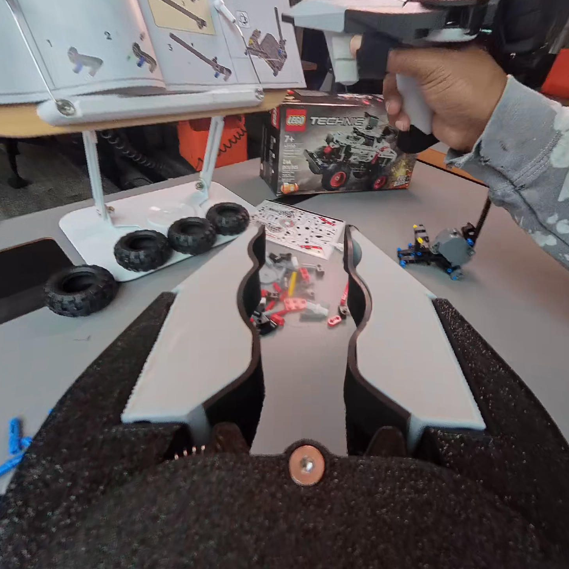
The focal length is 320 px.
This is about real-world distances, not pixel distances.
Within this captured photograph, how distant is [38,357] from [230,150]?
206.1 centimetres

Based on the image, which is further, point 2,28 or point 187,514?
point 2,28

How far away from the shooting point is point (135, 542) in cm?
4.8

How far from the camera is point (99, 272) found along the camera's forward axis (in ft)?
1.04

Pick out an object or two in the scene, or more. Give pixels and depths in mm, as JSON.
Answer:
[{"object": "white stand", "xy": [141, 211], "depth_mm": 437}, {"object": "sticker sheet", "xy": [296, 228], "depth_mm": 448}]

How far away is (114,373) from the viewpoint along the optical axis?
0.07 metres

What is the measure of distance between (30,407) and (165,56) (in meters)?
0.31

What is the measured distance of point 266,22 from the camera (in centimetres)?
34.9

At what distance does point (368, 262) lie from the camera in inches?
4.23

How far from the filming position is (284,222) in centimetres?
45.5

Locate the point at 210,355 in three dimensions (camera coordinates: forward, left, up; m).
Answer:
(0.078, 0.017, -0.016)

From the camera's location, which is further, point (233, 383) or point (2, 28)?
point (2, 28)

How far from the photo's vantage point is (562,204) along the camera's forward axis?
21.8cm

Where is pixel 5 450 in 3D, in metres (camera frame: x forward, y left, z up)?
(0.228, 0.179, -0.105)

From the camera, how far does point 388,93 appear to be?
0.888 ft

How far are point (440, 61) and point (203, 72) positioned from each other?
225 mm

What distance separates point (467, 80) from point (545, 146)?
75 mm
